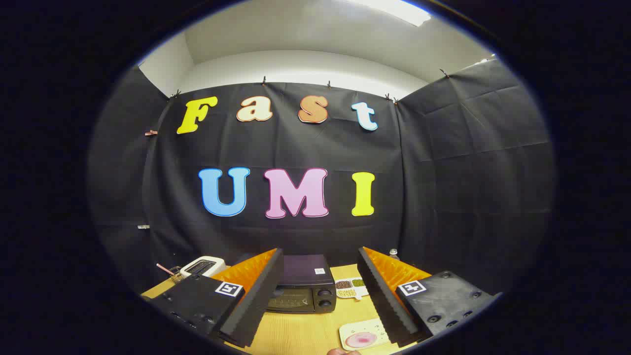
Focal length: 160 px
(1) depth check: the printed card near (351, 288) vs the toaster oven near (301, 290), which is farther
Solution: printed card
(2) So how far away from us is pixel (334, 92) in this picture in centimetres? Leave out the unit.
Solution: 107.7
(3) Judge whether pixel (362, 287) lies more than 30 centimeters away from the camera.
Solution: yes
